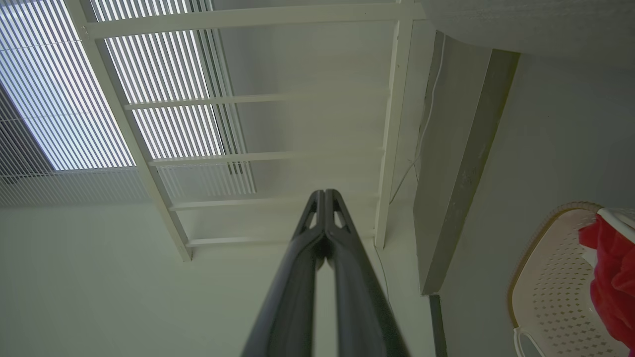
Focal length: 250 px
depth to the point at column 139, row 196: 1181 millimeters.
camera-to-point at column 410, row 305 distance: 1013 millimeters.
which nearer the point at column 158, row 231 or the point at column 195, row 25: The point at column 195, row 25.
